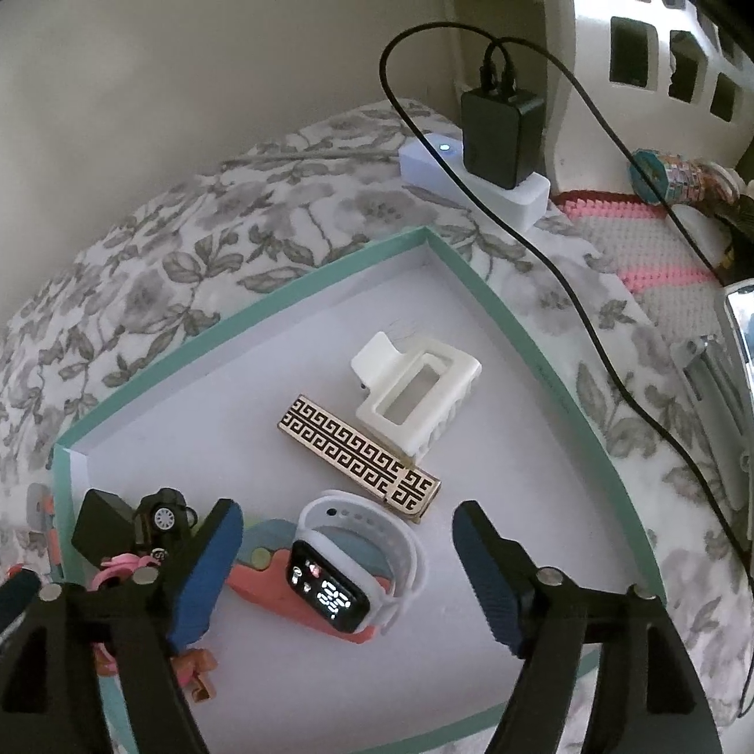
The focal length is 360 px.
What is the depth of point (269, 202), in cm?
27.0
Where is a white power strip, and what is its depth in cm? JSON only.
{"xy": [475, 183], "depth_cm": 19.2}
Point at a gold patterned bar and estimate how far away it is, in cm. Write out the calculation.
Pixel: (358, 459)
Edge pixels: (347, 476), (369, 439)
Size in the image = √((369 - 347)² + (476 - 439)²) = 43 px
Real size ≈ 1.9 cm
Distance = focal length · real size / size in the image = 360 · 1.9 / 43 = 15.9 cm
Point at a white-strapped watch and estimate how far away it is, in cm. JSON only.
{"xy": [350, 580], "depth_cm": 10.5}
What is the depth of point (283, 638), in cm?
14.4
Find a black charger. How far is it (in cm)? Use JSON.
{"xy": [500, 134], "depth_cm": 14.7}
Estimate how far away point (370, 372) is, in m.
0.155
